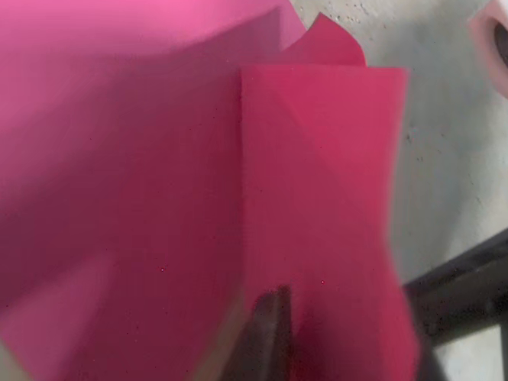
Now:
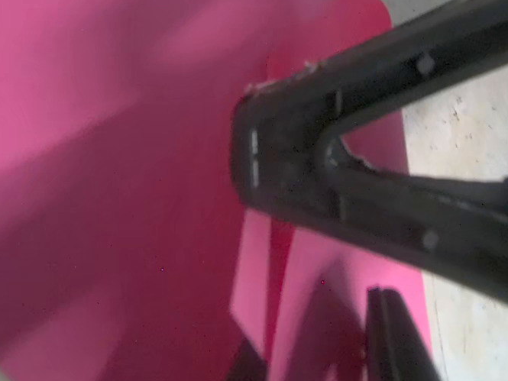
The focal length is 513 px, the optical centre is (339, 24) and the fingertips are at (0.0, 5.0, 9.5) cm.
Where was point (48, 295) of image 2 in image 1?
[39, 270]
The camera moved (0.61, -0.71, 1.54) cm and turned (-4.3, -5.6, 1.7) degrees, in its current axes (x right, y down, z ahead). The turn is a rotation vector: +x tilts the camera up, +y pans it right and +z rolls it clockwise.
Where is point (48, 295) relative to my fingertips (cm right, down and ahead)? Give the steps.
Match in image 1: (39, 270)
Lens distortion: small
Corrected for the turn = (39, 270) rotated by (4.3, 5.6, -1.7) degrees = (117, 221)
Disparity in y = 221 − 295 = -74 px
Pixels from centre = 221 − 24 = 197 px
Depth = (focal length × move down − pixels from centre × move ahead) ÷ disparity = (513 × (-0.71) − 197 × 1.54) ÷ (-74) = (-364.23 − 303.38) ÷ (-74) = -667.61 ÷ (-74) = 9.0 cm
Right of the camera ≈ -5.1 cm
Down from the camera ≈ 4.5 cm
From the fingertips = (right, down, depth) − fingertips = (-5.1, 4.5, 9.0) − (0.0, 5.0, 9.5) = (-5.1, -0.5, -0.5) cm
Between the fingers? no
